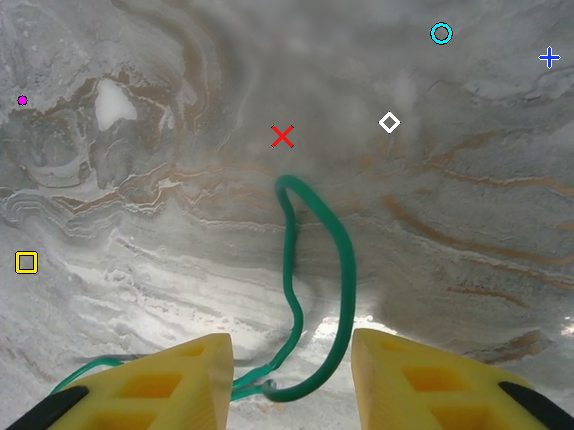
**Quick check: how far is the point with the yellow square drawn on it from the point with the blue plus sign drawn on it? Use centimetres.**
22.7

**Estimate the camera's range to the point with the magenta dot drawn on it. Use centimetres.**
15.2

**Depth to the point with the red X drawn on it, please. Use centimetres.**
10.3

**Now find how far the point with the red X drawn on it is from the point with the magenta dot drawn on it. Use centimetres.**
12.8

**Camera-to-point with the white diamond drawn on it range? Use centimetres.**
8.9

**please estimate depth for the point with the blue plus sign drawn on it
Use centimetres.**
7.3

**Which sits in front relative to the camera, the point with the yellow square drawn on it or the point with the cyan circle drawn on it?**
point with the cyan circle drawn on it

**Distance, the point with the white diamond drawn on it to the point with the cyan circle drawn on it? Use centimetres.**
2.2

